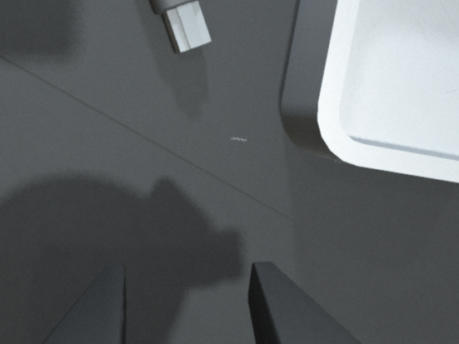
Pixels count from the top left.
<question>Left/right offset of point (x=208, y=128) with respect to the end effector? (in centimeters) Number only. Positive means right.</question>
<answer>1.5</answer>
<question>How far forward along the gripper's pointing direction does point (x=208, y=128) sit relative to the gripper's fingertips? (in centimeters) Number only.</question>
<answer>8.4</answer>
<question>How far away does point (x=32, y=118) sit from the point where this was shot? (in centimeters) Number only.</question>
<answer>18.9</answer>
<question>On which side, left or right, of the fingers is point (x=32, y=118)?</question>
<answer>left</answer>
